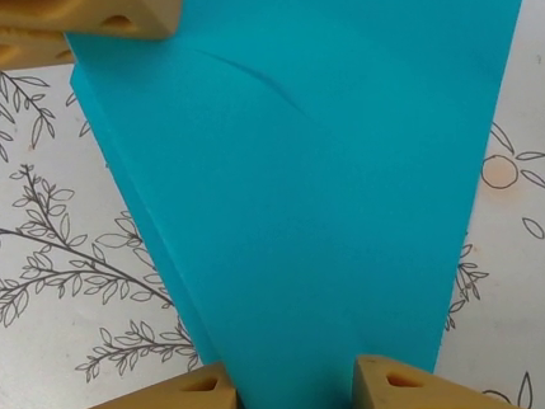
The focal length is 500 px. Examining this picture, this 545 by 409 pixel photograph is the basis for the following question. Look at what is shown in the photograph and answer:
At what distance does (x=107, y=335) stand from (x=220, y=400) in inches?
1.77

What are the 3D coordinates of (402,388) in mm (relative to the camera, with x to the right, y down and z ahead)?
(20, 29, 77)

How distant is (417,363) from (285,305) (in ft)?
0.106

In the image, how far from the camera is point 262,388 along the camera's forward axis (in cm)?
9.3

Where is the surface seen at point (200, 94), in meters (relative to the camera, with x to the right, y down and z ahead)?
(-0.014, -0.021, 0.096)

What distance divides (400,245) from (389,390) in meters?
0.036

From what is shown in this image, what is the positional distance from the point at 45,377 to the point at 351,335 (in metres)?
0.066

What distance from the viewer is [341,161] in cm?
10.4

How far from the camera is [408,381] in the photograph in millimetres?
81

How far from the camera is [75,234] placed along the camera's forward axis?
11.4 centimetres

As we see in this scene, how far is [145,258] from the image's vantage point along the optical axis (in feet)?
0.369

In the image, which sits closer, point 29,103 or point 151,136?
point 151,136

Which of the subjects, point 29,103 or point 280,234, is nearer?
point 280,234

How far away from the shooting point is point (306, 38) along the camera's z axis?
4.19 inches

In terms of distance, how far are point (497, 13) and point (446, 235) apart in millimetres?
55

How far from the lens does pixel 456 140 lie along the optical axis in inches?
4.32

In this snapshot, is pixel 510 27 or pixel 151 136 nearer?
pixel 151 136

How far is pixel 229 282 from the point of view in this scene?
0.094m

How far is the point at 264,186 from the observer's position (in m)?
0.098

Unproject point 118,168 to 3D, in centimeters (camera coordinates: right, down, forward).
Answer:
(-3.4, -0.8, 11.4)

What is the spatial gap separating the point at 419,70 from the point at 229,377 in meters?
0.075
